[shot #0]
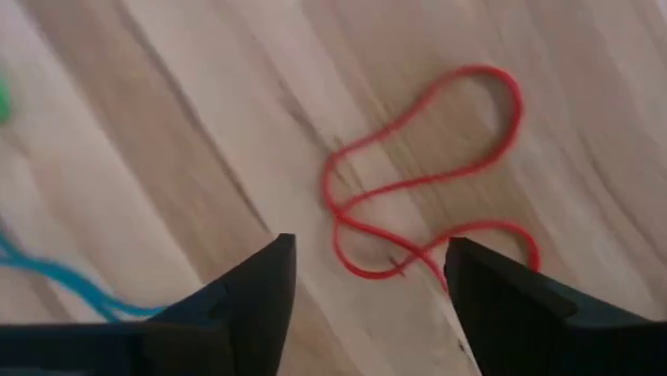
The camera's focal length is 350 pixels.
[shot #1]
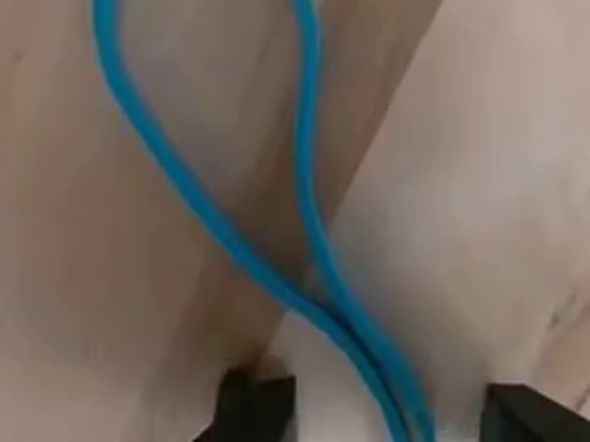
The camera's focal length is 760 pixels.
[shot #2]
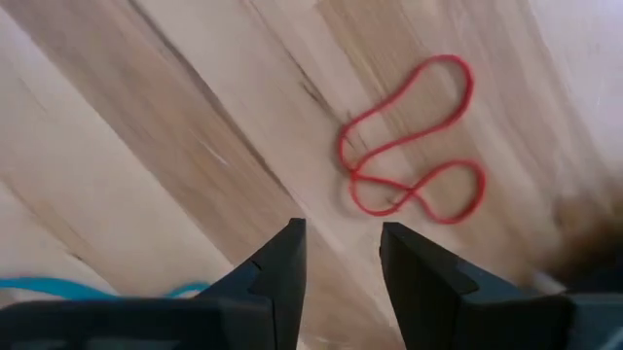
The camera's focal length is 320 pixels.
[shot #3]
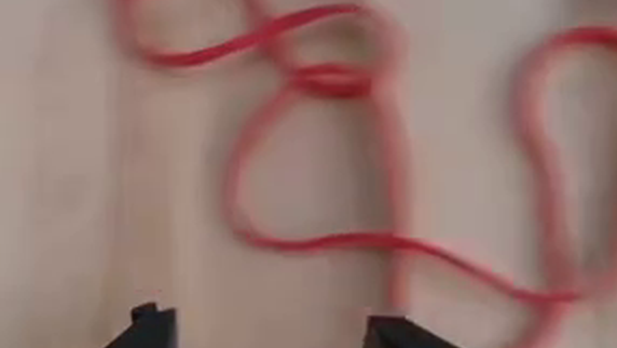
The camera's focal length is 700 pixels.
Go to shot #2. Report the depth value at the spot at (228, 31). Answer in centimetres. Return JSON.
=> {"estimate_cm": 13}
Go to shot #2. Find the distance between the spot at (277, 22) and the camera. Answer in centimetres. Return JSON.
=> {"estimate_cm": 13}
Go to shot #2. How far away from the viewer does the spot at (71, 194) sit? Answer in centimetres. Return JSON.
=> {"estimate_cm": 14}
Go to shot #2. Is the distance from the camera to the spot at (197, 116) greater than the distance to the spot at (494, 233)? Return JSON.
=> {"estimate": false}
